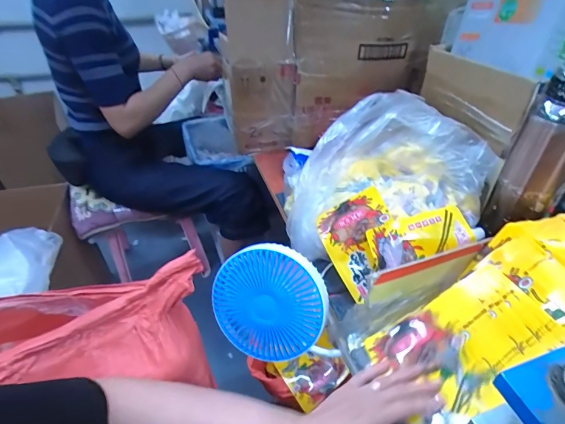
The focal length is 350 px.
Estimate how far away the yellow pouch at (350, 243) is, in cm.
55.4
